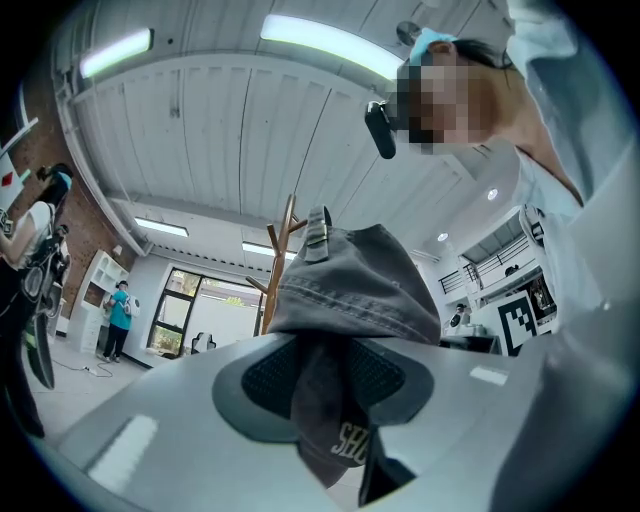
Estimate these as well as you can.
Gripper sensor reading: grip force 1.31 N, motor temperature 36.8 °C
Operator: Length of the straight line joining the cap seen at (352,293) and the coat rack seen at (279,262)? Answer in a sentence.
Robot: The distance is about 33.6 cm.
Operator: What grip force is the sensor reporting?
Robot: 1.31 N
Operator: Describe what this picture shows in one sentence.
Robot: A fisheye view of a bright room shows a dark grey cap held up close to the camera by black gripper jaws, with a person wearing a head-mounted device leaning in at the upper right and other people in the background on the left.
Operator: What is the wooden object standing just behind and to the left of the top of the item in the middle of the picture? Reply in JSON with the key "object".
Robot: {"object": "coat rack"}
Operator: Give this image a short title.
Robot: Gripping a grey cap indoors
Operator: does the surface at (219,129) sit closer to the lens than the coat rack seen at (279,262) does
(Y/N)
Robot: N.
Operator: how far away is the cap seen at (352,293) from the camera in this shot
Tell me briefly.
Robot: 10.5 cm, roughly.
